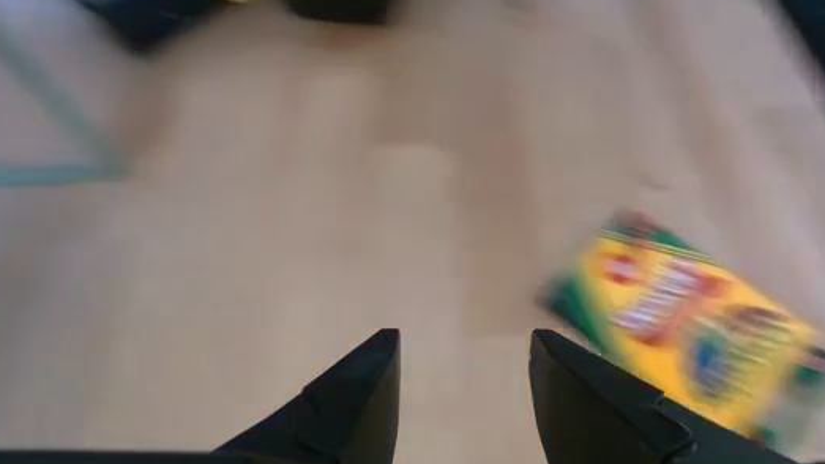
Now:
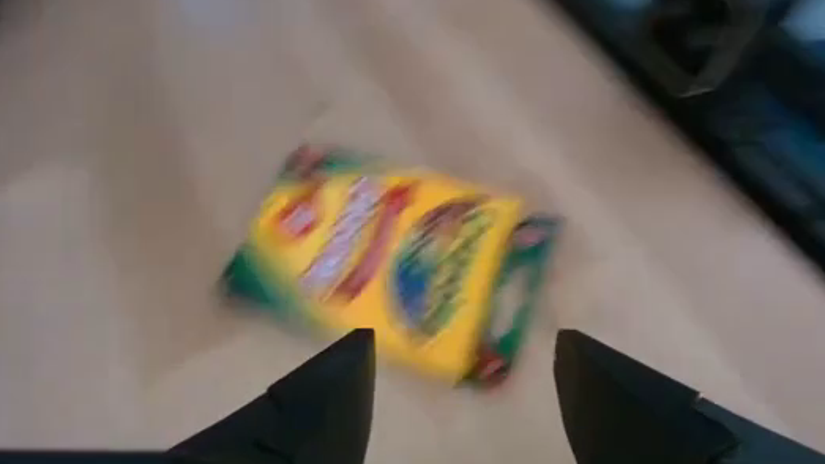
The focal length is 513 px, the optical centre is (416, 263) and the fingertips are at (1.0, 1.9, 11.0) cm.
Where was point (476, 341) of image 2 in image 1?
[753, 425]
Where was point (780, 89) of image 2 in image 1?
out of view
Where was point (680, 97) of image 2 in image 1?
out of view
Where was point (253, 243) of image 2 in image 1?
[577, 274]
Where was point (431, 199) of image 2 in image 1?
[738, 300]
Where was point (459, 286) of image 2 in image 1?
[749, 377]
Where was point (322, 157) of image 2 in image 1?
[651, 228]
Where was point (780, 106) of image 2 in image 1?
out of view
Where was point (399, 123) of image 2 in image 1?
[715, 223]
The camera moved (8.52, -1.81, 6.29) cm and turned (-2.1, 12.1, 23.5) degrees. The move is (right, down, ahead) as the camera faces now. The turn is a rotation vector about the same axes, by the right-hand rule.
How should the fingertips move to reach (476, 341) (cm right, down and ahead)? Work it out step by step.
Same point in image 1: (753, 425)
Lens distortion: small
Corrected for the turn = (753, 425) rotated by (2.1, -12.1, -23.5) degrees = (643, 279)
Disparity in x = 643 − 476 = 167 px
Pixels from centre = 643 − 416 = 227 px
Depth = (focal length × move right − pixels from centre × move ahead) ÷ disparity = (513 × 8.52 − 227 × 6.29) ÷ 167 = (4370.76 − 1427.83) ÷ 167 = 2942.93 ÷ 167 = 17.6 cm
Right of the camera = (x − centre x) × depth ÷ focal length = (476 − 416) × 17.6 ÷ 513 = 2.1 cm
Down from the camera = (y − centre y) × depth ÷ focal length = (341 − 263) × 17.6 ÷ 513 = 2.7 cm
From the fingertips = (right, down, depth) − fingertips = (2.1, 2.7, 17.6) − (1.0, 1.9, 11.0) = (1.1, 0.8, 6.6) cm
Would the fingertips close on that exact spot? no
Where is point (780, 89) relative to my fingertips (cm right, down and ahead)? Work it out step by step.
Same point in image 1: out of view, so can't triangulate
Estimated depth ≈ 18.0 cm
Right of the camera ≈ 13.0 cm
Down from the camera ≈ -6.2 cm
From the fingertips = (right, down, depth) − fingertips = (13.0, -6.2, 18.0) − (1.0, 1.9, 11.0) = (12.0, -8.1, 7.0) cm
Would the fingertips close on that exact spot? no
